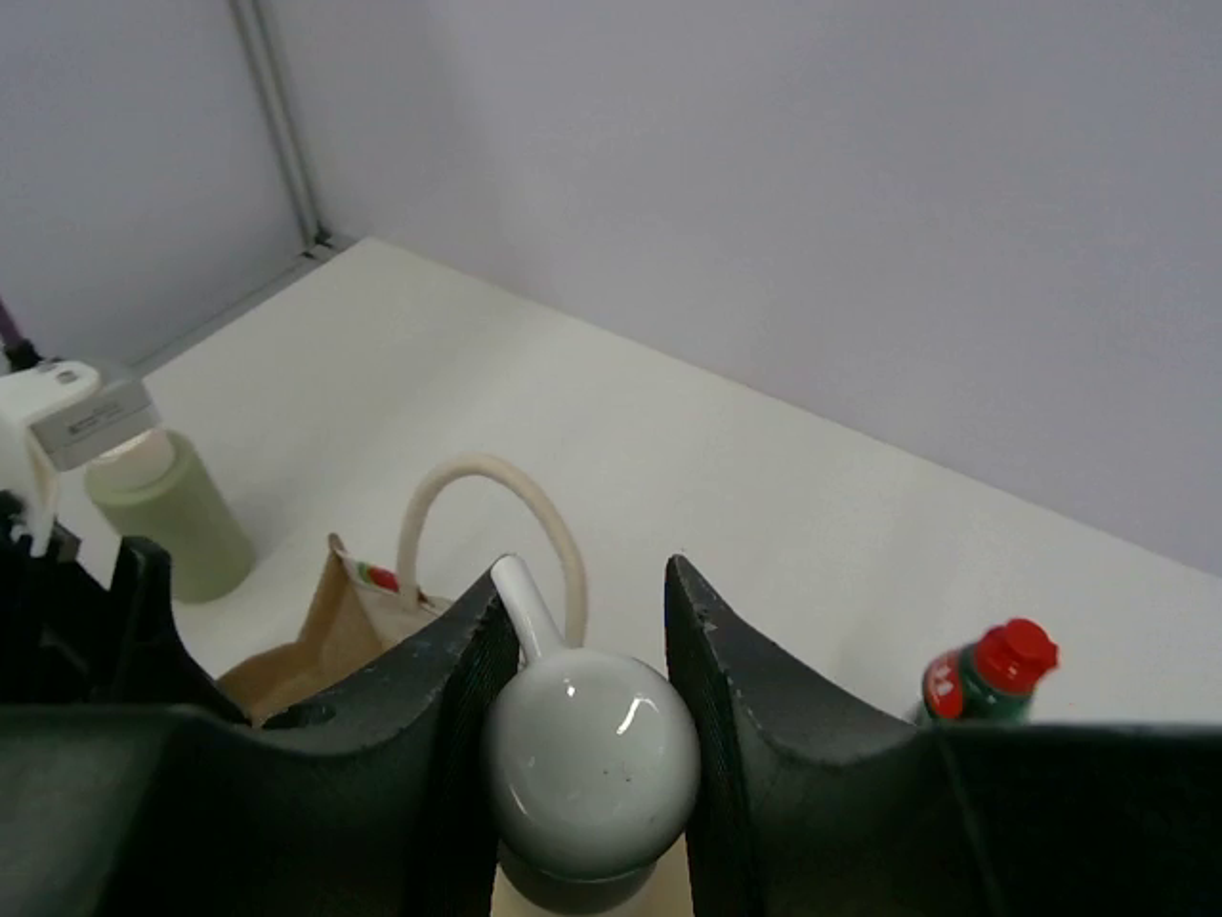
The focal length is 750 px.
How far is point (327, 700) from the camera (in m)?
0.080
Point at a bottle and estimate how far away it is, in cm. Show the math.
Pixel: (986, 679)
Opposite edges: (925, 672), (1051, 669)
Apparent size = sqrt((1051 - 925)^2 + (672 - 669)^2) = 126 px
True size: about 5.7 cm
Distance from the camera = focal length * true size / apparent size = 750 * 5.7 / 126 = 33.9 cm
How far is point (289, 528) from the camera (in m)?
0.618
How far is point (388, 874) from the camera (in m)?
0.062
